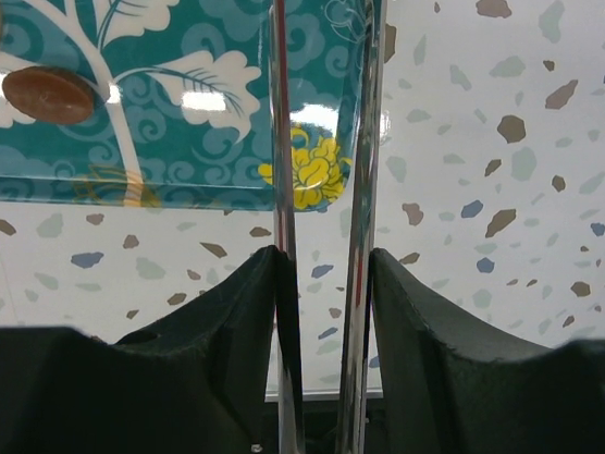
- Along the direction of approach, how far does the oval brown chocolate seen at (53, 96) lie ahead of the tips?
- 0.083 m
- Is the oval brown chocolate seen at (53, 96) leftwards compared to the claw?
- yes
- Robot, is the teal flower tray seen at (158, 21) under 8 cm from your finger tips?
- no
